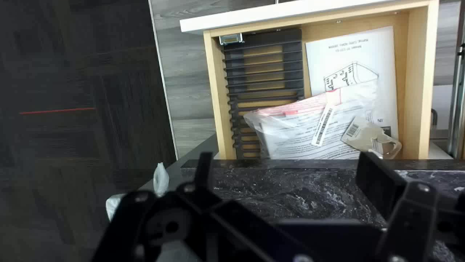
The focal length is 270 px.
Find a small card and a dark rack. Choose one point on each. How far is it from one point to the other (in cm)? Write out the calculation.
Small card: at (354, 136), depth ≈ 51.3 cm
Dark rack: at (290, 68), depth ≈ 51.4 cm
Gap across the image ≈ 17.8 cm
Depth gap = 51.4 - 51.3 = 0.1 cm
Total distance = √(gap across the image² + depth gap²) = √(17.8² + 0.1²) = 17.8 cm
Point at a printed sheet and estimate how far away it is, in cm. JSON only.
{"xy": [363, 55], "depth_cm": 47.8}
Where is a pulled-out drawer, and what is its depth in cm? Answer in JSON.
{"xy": [219, 94], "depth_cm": 49.7}
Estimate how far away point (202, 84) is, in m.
1.389
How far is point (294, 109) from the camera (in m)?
0.500
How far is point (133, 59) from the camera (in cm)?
145.0
